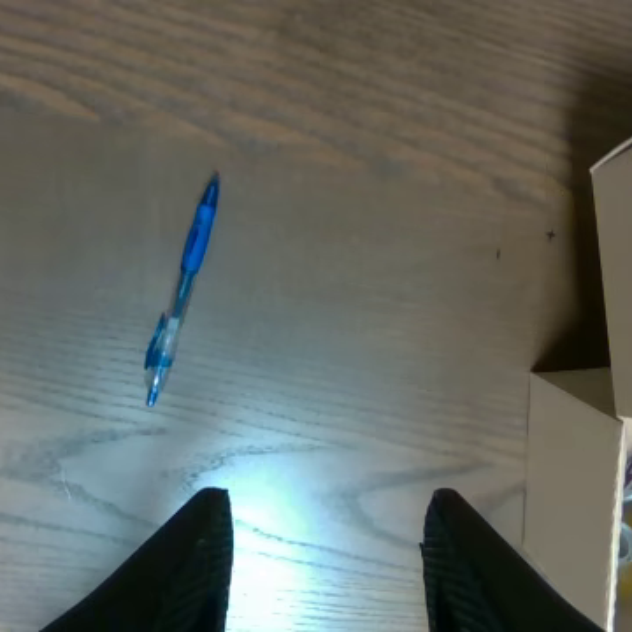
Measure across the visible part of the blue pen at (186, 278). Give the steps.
Actual size ≈ 13.3 cm
Endpoints: (147, 392), (218, 190)
Size in the image = √((218 − 147)² + (392 − 190)²) = 214 px
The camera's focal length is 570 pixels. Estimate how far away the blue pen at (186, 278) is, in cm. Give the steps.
Depth = focal length × actual size ÷ size in the image = 570 × 13.3 ÷ 214 = 35.4 cm
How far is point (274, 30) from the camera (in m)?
0.333
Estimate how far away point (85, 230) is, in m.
0.338
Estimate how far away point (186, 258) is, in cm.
34.1
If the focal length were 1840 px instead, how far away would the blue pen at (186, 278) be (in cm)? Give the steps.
Depth = focal length × actual size ÷ size in the image = 1840 × 13.3 ÷ 214 = 114.4 cm
